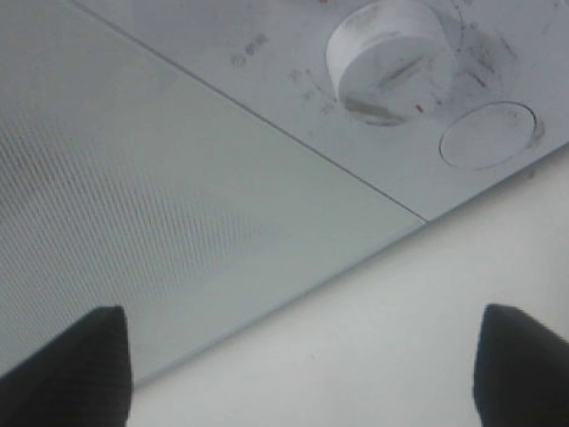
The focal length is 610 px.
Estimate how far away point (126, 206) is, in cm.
24.0
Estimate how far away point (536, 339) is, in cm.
10.1
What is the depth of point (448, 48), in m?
0.176
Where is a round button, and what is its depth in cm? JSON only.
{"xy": [492, 133], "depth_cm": 22.7}
